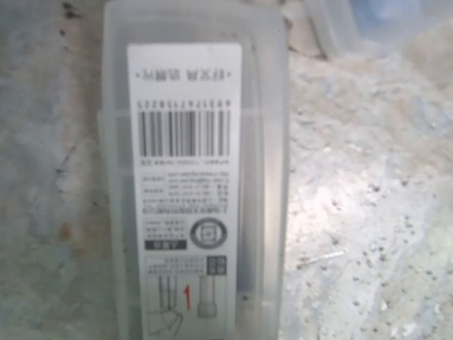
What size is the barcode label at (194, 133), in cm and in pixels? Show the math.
Real size ≈ 2.1 cm
Edges: (139, 134), (230, 133)
Size in pixels = √((230 - 139)² + (134 - 133)²) = 91 px
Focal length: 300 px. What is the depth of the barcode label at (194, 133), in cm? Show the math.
Depth = focal length × real size / size in pixels = 300 × 2.1 / 91 = 6.9 cm
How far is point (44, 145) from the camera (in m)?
0.09
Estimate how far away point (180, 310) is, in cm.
7.8
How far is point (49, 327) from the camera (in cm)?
9.7
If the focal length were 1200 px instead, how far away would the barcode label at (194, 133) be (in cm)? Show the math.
Depth = focal length × real size / size in pixels = 1200 × 2.1 / 91 = 27.7 cm
